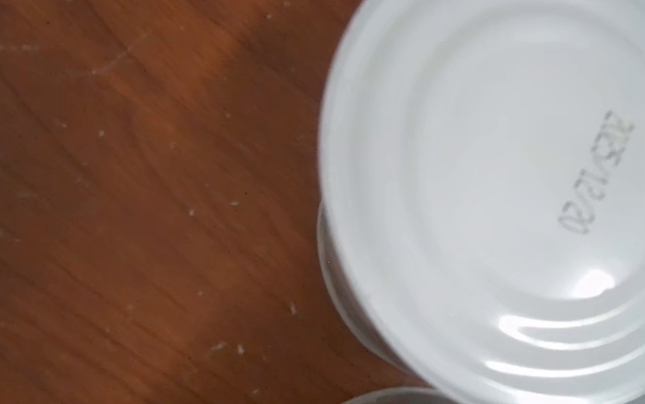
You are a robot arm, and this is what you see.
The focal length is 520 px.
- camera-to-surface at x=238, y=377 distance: 129 mm
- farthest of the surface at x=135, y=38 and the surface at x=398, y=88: the surface at x=135, y=38
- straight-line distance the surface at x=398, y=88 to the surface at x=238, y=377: 81 mm
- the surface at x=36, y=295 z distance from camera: 134 mm
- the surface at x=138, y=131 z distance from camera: 142 mm
